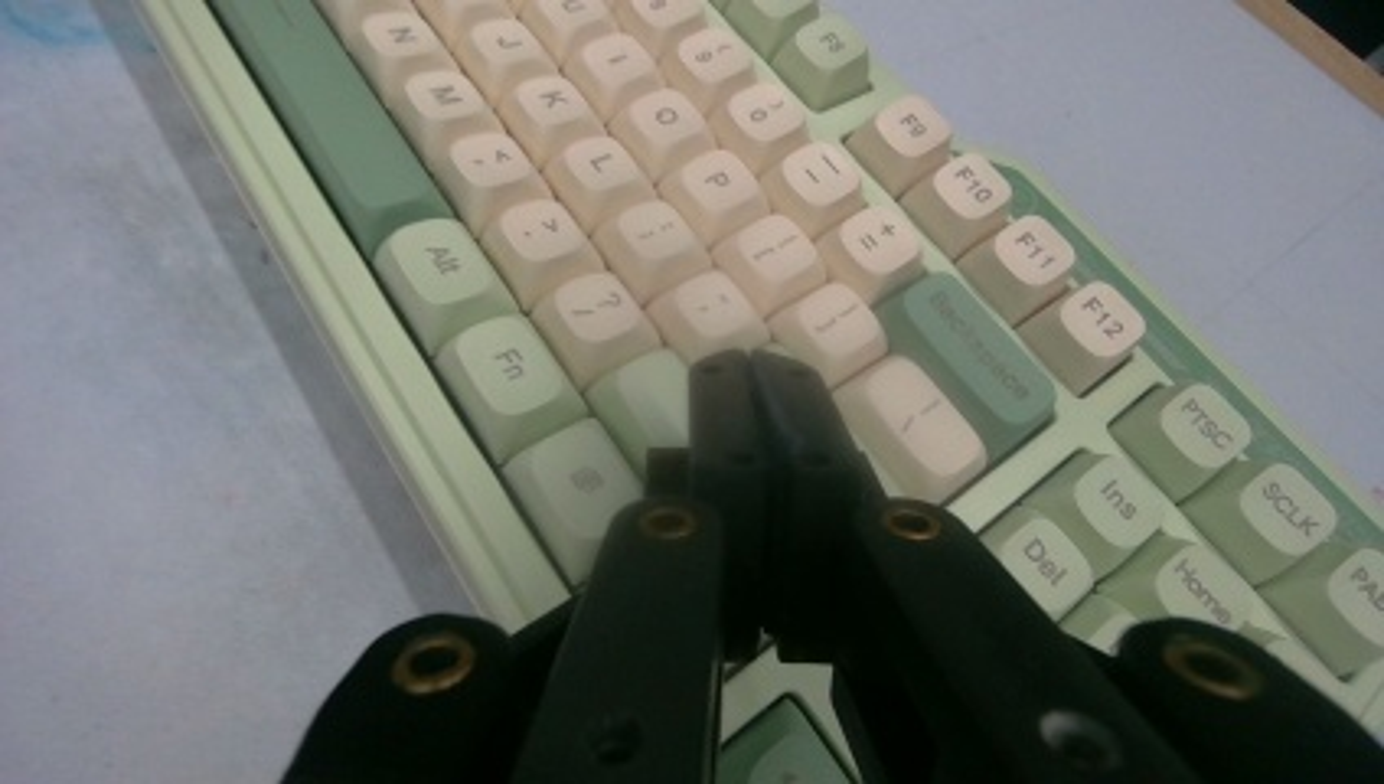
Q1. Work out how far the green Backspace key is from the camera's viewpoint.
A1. about 13.2 cm

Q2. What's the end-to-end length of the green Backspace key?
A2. about 3.6 cm

